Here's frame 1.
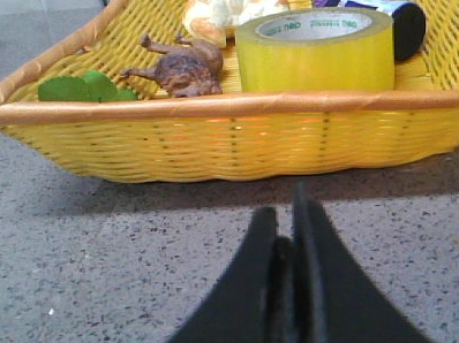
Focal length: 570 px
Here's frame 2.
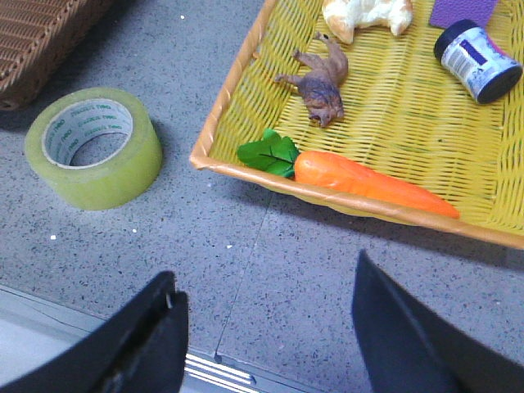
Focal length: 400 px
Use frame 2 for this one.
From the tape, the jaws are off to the right as seen in the photo.
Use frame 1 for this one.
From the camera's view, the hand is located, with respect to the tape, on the left.
